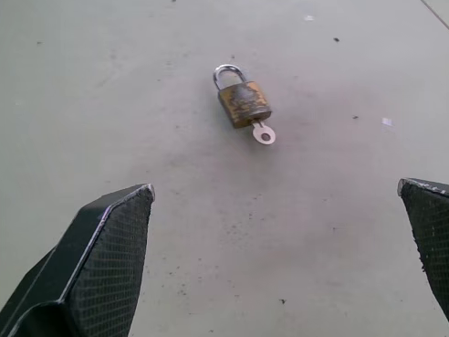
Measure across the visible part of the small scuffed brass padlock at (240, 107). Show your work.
Physical size ≈ 2.4 cm
Opposite edges: (227, 114), (263, 95)
Apparent size = √((263 - 227)² + (114 - 95)²) = 41 px
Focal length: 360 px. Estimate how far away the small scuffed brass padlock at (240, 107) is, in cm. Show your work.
Distance from the camera = focal length · physical size / apparent size = 360 · 2.4 / 41 = 21.1 cm
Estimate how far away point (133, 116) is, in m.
0.21
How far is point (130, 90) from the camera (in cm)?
21.6
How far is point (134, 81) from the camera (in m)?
0.22
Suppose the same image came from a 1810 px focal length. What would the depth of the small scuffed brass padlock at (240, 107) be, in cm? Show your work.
Distance from the camera = focal length · physical size / apparent size = 1810 · 2.4 / 41 = 106.0 cm
